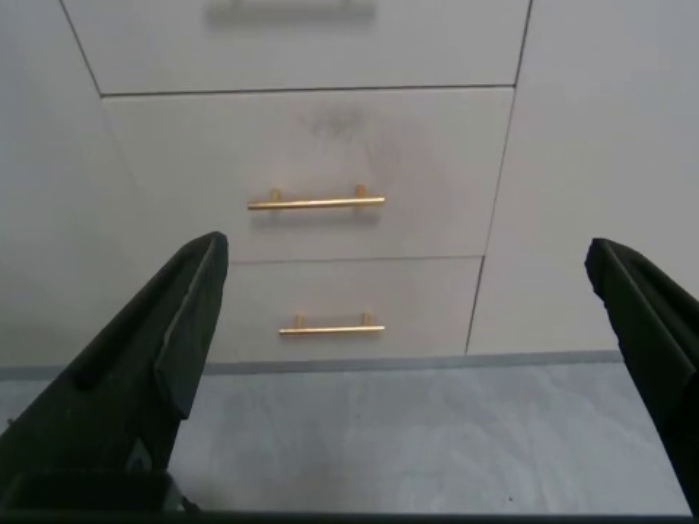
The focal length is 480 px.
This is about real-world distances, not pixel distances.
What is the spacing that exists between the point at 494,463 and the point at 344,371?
277 millimetres

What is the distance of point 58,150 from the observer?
498mm

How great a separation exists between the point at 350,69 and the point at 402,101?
5.8 cm

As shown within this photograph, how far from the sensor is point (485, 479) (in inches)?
26.71

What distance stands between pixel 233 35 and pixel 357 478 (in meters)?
0.587

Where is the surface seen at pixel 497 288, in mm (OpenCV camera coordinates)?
(202, 37, 640)

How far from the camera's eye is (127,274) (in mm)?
625

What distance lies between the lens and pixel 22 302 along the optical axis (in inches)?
26.32

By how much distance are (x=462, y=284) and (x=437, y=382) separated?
0.232 metres

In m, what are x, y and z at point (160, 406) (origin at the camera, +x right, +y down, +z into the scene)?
(-0.040, 0.031, 0.105)

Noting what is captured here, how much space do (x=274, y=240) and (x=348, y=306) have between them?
15.0 centimetres

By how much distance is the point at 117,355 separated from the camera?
0.335 ft

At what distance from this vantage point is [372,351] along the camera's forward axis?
0.742 meters

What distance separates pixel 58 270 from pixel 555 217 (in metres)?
0.617

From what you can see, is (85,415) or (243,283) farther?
(243,283)

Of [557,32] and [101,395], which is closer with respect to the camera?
[101,395]

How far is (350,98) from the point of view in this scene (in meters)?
0.451

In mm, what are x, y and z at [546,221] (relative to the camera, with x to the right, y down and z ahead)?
(236, -48, 555)

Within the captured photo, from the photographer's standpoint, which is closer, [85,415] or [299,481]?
[85,415]

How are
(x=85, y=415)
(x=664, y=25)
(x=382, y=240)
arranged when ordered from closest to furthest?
(x=85, y=415)
(x=664, y=25)
(x=382, y=240)

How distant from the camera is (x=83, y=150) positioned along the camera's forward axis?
497 mm

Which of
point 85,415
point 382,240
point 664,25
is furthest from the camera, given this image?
point 382,240

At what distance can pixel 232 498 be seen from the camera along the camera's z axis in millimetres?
675
